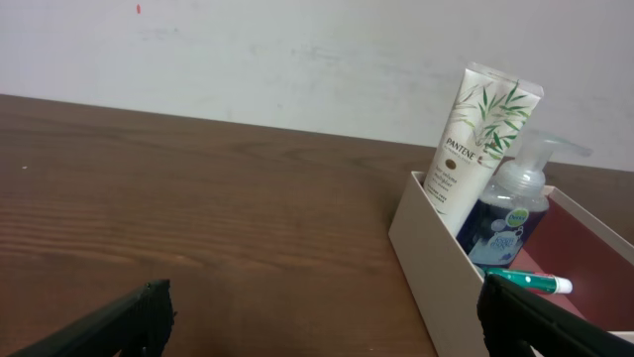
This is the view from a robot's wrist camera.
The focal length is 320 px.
If the camera swivels sideways, in which direction, right or left, does the small box at pixel (576, 249) get centred before it is lost?
Answer: right
If each object's y is its pixel distance from the top edge of the image, which is farther from zero, the bottle at pixel (509, 209) or the tube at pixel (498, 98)?
Answer: the bottle
Measured horizontally, which side edge of the photo is a shorter distance from the tube: left or right?
Answer: right
